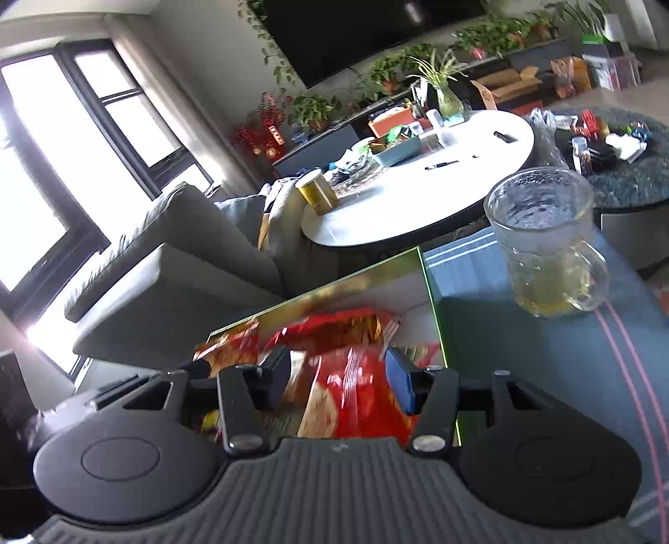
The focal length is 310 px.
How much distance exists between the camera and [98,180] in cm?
131.8

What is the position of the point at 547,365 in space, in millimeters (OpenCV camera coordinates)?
(162, 67, 193)

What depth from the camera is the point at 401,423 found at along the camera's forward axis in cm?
18.4

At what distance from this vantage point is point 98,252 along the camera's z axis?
3.823 feet

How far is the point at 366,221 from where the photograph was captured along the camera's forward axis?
74.6 centimetres

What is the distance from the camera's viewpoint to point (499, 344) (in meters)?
0.233

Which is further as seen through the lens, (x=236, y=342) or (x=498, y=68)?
(x=498, y=68)

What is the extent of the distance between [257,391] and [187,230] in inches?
21.68

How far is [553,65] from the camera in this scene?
4.885 feet

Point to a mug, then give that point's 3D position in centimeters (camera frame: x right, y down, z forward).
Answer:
(544, 247), at (13.5, -2.0, 17.1)

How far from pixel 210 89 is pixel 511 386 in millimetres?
2765

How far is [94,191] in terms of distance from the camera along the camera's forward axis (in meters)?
1.277

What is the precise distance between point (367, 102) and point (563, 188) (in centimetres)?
232.9

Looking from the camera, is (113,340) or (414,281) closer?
(414,281)

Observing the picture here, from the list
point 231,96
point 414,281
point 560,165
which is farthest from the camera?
point 231,96

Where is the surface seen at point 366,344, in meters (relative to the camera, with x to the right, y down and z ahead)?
(0.022, 0.051, 0.236)

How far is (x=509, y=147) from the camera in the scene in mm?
645

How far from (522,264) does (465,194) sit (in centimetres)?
45.9
